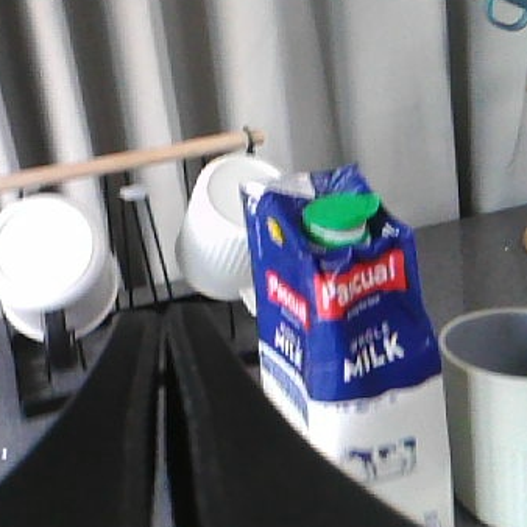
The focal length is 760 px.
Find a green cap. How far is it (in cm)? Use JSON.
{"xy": [334, 217], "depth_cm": 34.3}
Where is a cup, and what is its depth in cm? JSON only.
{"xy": [524, 481], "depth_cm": 38.0}
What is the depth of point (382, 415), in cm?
34.5
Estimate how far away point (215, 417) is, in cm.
8.1
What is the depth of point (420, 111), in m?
0.803
